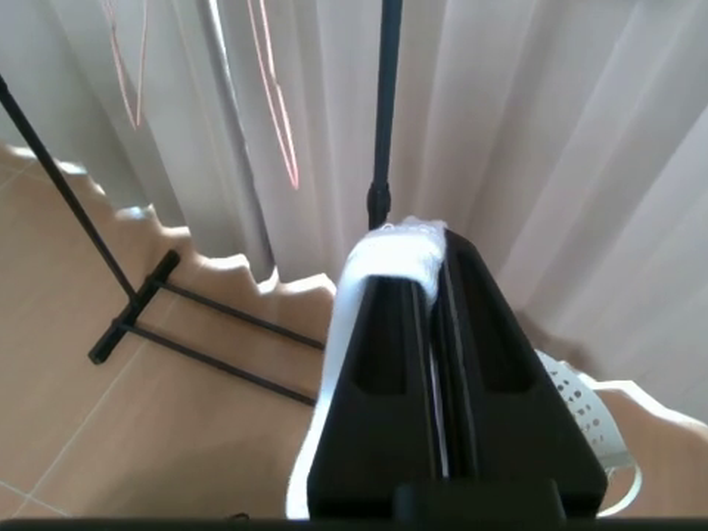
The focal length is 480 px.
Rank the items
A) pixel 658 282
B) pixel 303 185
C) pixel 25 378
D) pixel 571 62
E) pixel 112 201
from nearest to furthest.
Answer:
1. pixel 571 62
2. pixel 658 282
3. pixel 303 185
4. pixel 25 378
5. pixel 112 201

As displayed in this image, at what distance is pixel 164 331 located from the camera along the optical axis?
1.465m

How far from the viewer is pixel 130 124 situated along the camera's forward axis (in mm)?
1248

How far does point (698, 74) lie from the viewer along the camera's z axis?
61.1 cm

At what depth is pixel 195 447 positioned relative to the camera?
4.205 ft

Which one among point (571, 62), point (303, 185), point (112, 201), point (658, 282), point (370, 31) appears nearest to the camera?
point (571, 62)

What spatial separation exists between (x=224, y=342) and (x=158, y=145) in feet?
1.903

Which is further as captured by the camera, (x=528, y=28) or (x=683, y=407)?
(x=683, y=407)

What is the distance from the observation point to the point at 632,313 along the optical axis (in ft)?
3.379

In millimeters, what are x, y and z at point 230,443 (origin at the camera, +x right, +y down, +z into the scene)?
(-320, 466, 1287)

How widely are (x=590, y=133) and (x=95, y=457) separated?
1.362 meters

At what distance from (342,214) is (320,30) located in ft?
1.532

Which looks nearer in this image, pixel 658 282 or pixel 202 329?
pixel 658 282

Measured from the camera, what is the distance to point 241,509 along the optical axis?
1.193 meters

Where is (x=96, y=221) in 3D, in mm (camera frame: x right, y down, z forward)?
(-871, -149, 1700)

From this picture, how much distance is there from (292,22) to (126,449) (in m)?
1.108

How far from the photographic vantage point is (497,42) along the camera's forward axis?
2.403ft

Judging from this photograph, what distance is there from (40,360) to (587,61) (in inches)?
60.69

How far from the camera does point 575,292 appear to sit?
1.045 metres

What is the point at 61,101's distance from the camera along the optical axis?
1.293 metres

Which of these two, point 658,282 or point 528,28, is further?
point 658,282

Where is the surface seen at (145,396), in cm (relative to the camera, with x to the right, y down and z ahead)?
(-56.8, 35.7, 136.0)

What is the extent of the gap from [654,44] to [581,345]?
0.802m
